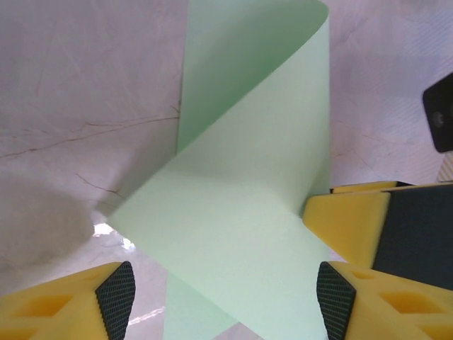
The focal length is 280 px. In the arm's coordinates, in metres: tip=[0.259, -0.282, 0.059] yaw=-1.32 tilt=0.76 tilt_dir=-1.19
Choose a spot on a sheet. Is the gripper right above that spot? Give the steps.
Sheet: pixel (241, 205)
Going straight down, the gripper lands at: (162, 230)
Error right in the picture ≈ 0.039 m
Error up in the picture ≈ 0.001 m
Picture right, in the arm's axes = (cos(yaw), sin(yaw)) = (cos(-1.32), sin(-1.32)) = (0.248, -0.969)
Picture up, in the arm's axes = (-sin(yaw), cos(yaw)) = (0.969, 0.248)
Move = error right × picture right + error up × picture up = 0.039 × (0.248, -0.969) + 0.001 × (0.969, 0.248) = (0.011, -0.038) m
Goal = tip + move = (0.259, -0.282) + (0.011, -0.038) = (0.270, -0.320) m
Length of the move = √(0.011² + (-0.038)²) = 0.040 m
Lined up (within 0.02 m)? 0.040 ≥ 0.02, so no
